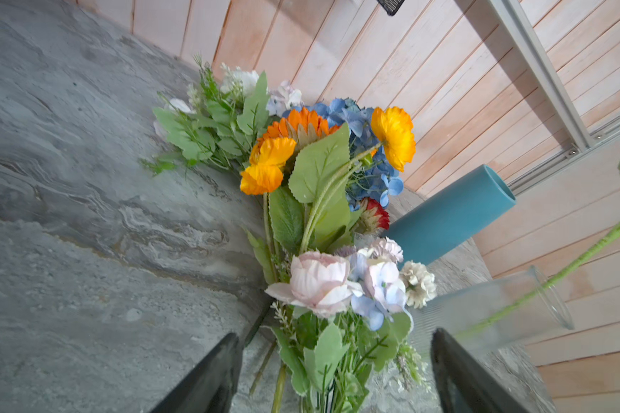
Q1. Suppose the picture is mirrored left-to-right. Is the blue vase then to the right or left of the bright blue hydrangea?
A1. left

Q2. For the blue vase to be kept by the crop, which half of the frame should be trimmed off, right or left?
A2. left

